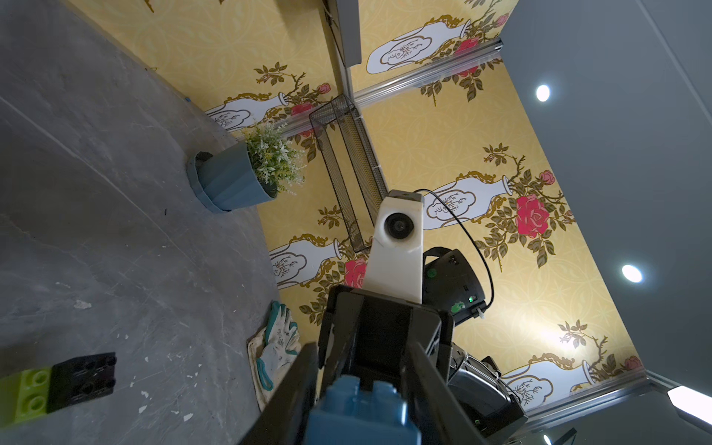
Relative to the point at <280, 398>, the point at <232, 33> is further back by 45.8 centimetres.
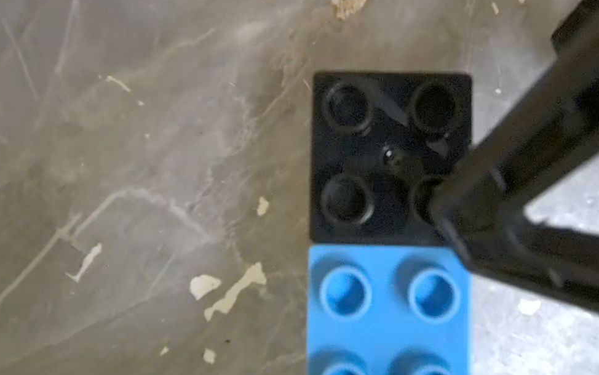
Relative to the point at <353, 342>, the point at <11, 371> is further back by 7.0 centimetres.
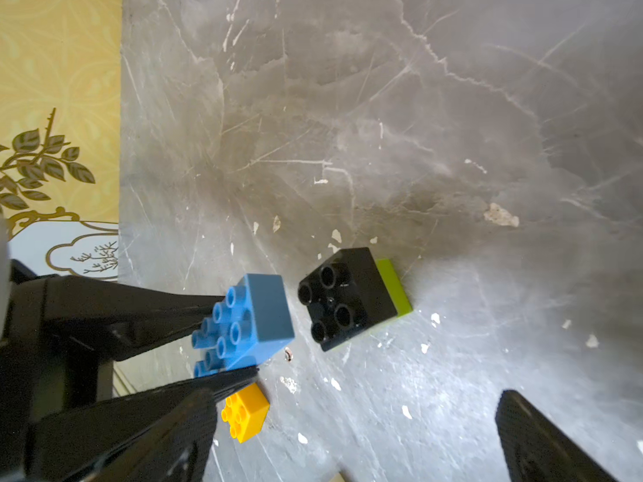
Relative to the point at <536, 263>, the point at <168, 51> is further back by 27.6 centimetres.
